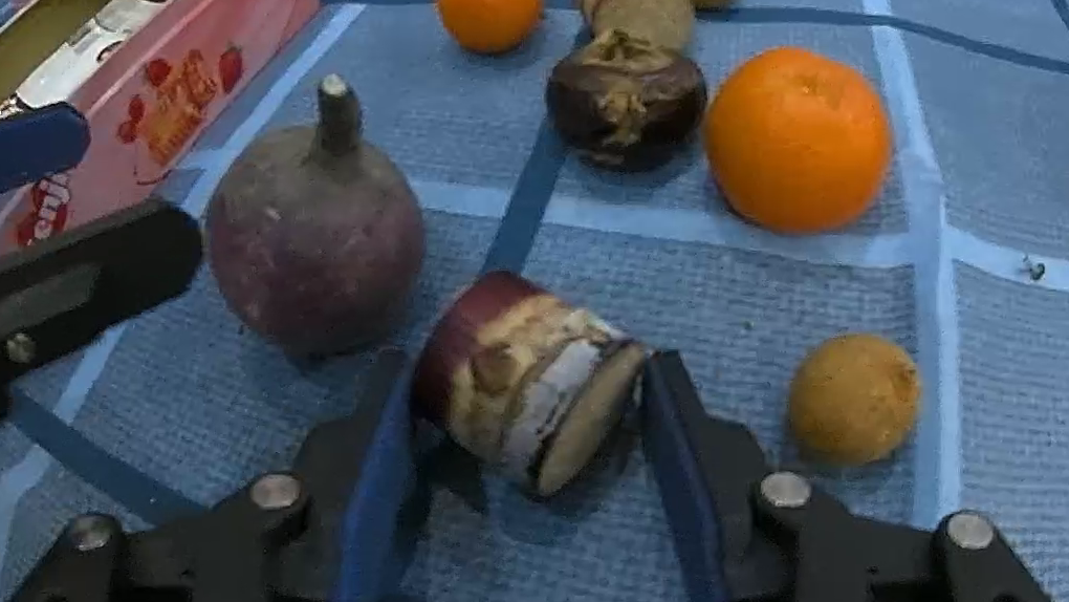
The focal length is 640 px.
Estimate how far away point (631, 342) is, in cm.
10.9
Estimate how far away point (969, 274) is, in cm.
13.1
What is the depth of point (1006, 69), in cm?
18.0
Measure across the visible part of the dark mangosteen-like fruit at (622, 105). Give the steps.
Real span ~ 3.6 cm
Opposite edges: (600, 165), (647, 40)
Span in the image = sqrt((647 - 600)**2 + (165 - 40)**2) = 134 px
